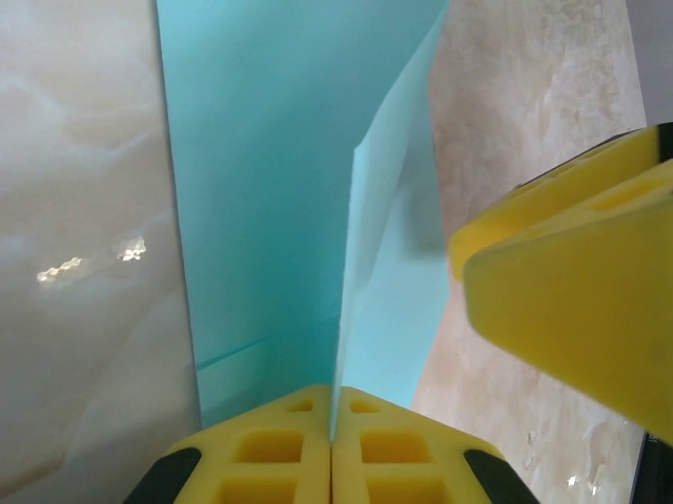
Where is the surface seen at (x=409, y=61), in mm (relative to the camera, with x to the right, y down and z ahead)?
(27, -65, 138)

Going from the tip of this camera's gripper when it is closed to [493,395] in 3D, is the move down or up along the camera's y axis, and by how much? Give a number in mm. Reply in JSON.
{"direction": "down", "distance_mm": 22}

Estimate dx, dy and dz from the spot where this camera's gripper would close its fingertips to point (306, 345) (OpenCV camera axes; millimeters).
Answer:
(-6, -12, 6)

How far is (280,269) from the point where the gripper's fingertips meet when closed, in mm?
34

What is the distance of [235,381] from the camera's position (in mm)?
88

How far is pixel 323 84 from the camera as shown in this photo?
110 millimetres

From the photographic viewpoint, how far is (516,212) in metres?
0.11

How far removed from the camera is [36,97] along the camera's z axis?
67 millimetres

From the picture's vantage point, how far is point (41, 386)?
0.212 feet

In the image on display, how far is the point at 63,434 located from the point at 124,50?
0.07 metres

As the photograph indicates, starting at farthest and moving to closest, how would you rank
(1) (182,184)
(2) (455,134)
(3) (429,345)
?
(2) (455,134) > (3) (429,345) > (1) (182,184)

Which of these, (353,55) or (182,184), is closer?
(182,184)

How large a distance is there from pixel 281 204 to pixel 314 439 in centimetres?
5.3

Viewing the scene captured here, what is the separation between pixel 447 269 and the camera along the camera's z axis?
147 mm

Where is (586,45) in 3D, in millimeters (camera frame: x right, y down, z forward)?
(188, -154, 300)

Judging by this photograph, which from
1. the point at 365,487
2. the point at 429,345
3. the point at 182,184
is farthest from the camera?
the point at 429,345

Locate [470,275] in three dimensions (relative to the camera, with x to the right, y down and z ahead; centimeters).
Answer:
(2.7, 0.4, 8.0)

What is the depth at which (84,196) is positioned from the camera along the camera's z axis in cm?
7.1

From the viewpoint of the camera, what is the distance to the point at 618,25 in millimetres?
381

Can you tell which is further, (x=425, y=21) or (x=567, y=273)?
(x=425, y=21)

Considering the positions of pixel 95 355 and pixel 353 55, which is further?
pixel 353 55

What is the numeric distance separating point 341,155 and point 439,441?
2.94 inches

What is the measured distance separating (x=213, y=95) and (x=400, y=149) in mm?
64

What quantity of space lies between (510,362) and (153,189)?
16.0 centimetres

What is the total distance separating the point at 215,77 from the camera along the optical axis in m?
0.09

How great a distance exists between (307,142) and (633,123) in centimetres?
43.1

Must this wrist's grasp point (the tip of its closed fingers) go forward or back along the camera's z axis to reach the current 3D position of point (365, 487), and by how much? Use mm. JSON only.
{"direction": "back", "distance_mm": 38}
